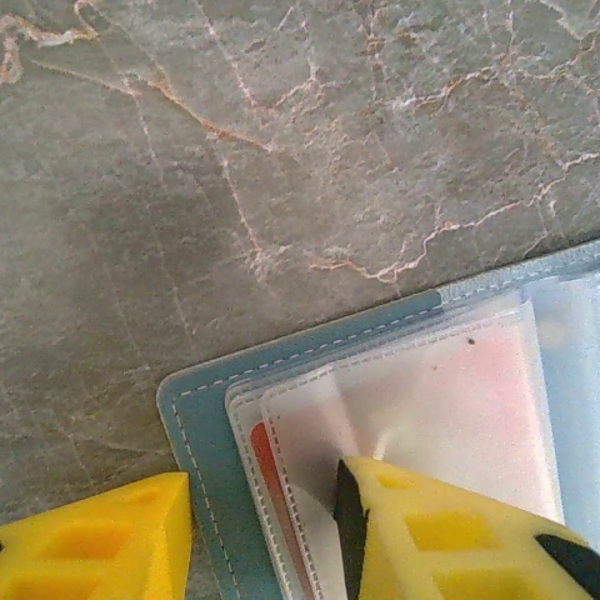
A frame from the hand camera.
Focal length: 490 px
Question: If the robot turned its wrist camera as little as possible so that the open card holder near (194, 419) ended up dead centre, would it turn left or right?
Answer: Left

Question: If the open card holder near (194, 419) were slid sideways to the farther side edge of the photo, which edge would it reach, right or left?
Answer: Right

